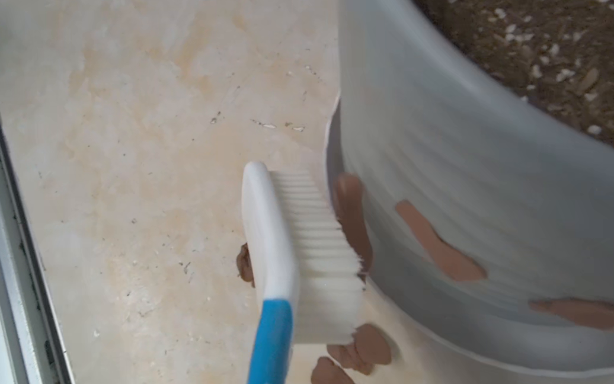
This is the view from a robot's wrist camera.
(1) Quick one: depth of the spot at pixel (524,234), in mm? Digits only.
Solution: 110
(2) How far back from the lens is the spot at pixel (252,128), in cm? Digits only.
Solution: 28.4
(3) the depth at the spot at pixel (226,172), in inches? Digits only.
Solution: 10.8
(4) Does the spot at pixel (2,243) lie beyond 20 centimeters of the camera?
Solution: yes
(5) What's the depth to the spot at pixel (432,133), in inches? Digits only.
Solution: 3.9
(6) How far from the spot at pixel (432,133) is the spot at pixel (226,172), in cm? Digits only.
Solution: 19.6
